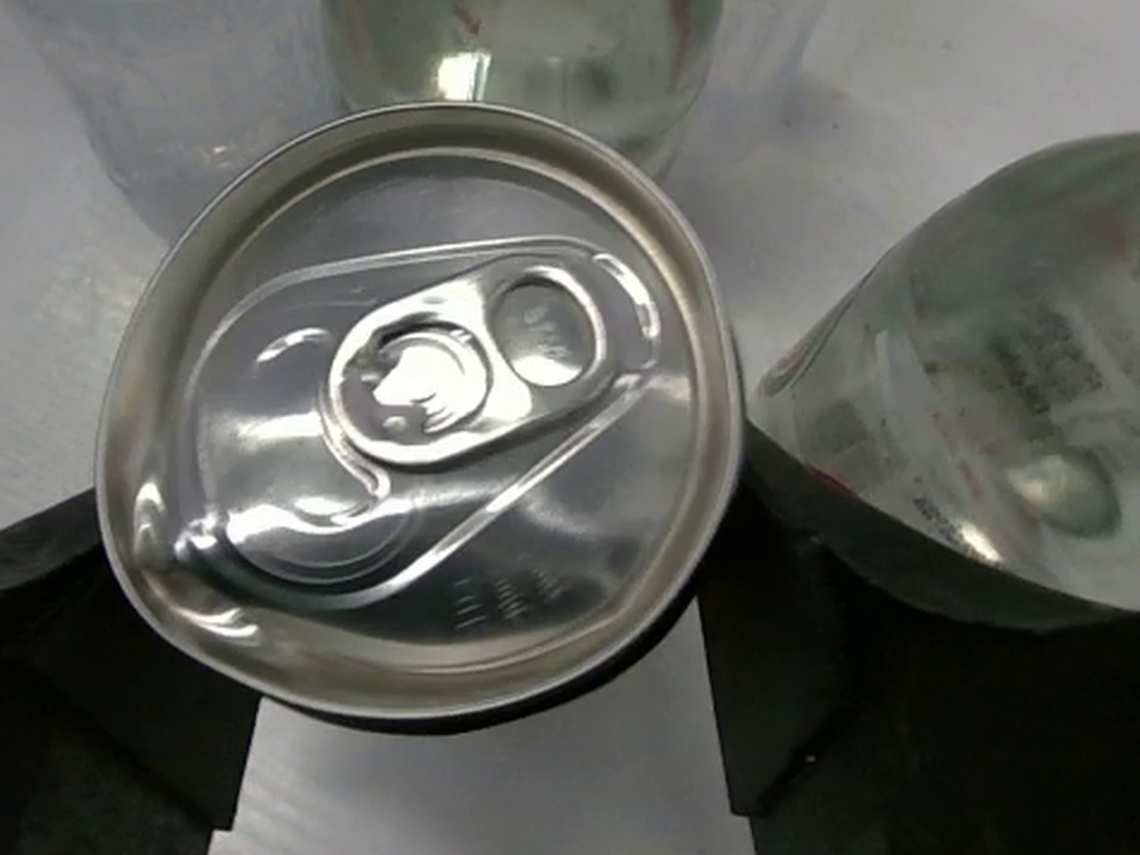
Operator: is the can over 1.1 inches wide
Robot: yes
